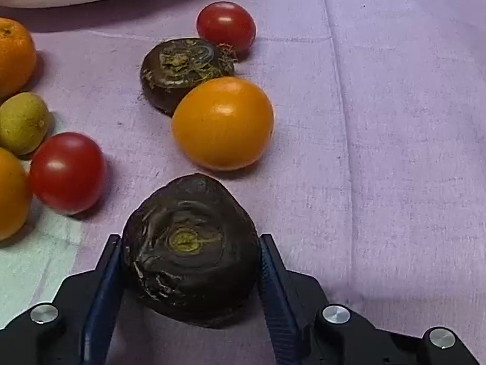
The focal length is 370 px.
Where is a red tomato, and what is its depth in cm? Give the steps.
Location: (68, 166)
Opposite edges: (55, 210), (81, 134)
Apparent size = √((81 - 55)² + (210 - 134)²) = 80 px
Actual size ≈ 2.9 cm
Depth = focal length · actual size / apparent size = 370 · 2.9 / 80 = 13.4 cm
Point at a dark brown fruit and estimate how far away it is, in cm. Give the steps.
Location: (178, 66)
Opposite edges: (144, 93), (216, 45)
Apparent size = √((216 - 144)² + (93 - 45)²) = 87 px
Actual size ≈ 3.9 cm
Depth = focal length · actual size / apparent size = 370 · 3.9 / 87 = 16.6 cm
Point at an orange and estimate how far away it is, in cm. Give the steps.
Location: (221, 125)
Opposite edges: (180, 102), (267, 145)
Apparent size = √((267 - 180)² + (145 - 102)²) = 97 px
Actual size ≈ 3.6 cm
Depth = focal length · actual size / apparent size = 370 · 3.6 / 97 = 13.7 cm
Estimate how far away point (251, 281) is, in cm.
10.3
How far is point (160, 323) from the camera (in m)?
0.114
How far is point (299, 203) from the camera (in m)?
0.136
